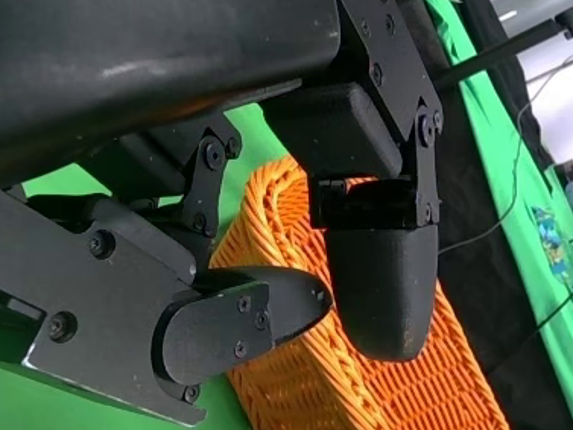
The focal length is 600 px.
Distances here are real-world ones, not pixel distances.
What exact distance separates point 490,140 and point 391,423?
577 millimetres

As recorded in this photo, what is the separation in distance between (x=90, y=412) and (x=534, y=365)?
0.860 metres

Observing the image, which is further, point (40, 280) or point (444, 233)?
point (444, 233)

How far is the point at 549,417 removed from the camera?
97.9 cm

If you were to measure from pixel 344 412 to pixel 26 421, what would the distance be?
0.137m

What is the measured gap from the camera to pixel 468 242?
0.918 m

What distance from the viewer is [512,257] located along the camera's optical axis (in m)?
0.915

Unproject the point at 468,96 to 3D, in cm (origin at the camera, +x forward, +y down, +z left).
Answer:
(88.2, -18.0, -27.7)

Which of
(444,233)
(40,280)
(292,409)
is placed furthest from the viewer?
(444,233)

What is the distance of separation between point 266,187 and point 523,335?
0.783 m

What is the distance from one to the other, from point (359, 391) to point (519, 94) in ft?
3.853

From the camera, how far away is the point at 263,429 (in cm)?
34.3

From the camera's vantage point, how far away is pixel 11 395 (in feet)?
0.826

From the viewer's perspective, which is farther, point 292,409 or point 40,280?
point 292,409

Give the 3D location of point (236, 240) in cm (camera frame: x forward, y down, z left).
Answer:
(31.4, 1.4, 2.5)

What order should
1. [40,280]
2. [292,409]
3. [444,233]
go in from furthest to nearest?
[444,233] > [292,409] > [40,280]

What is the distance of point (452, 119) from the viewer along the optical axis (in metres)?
0.874

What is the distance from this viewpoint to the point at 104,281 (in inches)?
3.50

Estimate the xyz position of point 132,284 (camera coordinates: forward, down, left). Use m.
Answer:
(0.093, 0.011, 0.023)

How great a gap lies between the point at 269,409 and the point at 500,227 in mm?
671

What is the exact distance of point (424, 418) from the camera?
17.93 inches

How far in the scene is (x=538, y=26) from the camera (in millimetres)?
769

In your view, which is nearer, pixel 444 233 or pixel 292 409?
pixel 292 409
